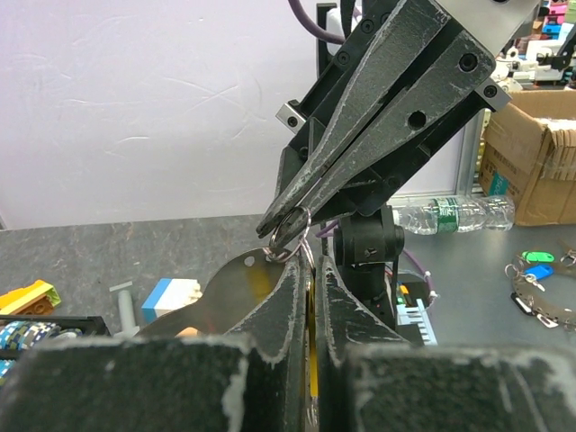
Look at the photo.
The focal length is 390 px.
> Could you estimate how far the metal disc at pixel x=573, y=292 is from the camera?
20.7 in
> Estimate the real-world distance between pixel x=290, y=121 and the metal disc at pixel x=573, y=292.
21.1 in
> What's farther from the viewpoint: pixel x=485, y=89 or pixel x=85, y=220?
pixel x=85, y=220
> Tell me how far into the scene pixel x=197, y=160 sits, measured from the camera.
31.5 in
> Checking: how far is pixel x=140, y=85 from my camera right now?
28.9 in
> I'd like to know which is nearer the camera: pixel x=108, y=100 or pixel x=290, y=121.
pixel x=290, y=121
> How far apart, point to point, are pixel x=197, y=160 and pixel x=140, y=85?
6.7 in
> Q: distance between pixel x=85, y=220 and pixel x=405, y=148?
33.6 in
